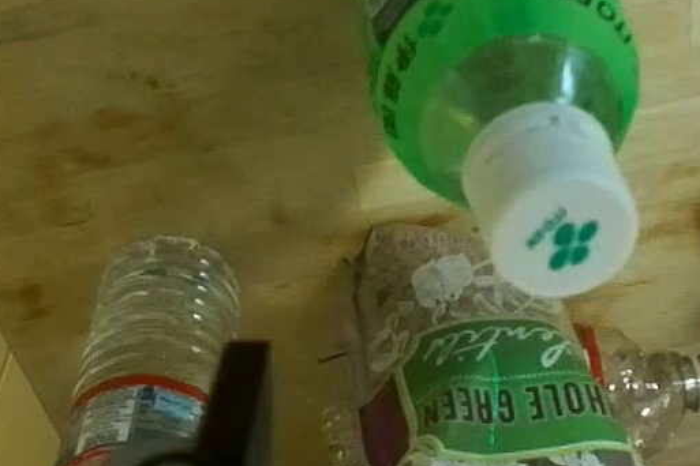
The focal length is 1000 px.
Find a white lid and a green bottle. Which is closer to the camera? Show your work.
White lid: pixel (542, 180), depth: about 18.9 cm
Green bottle: pixel (494, 14), depth: about 21.9 cm
Depths: 18.9 < 21.9
Answer: white lid
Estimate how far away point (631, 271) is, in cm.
47.3
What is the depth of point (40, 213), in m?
0.432
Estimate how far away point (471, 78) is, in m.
0.217
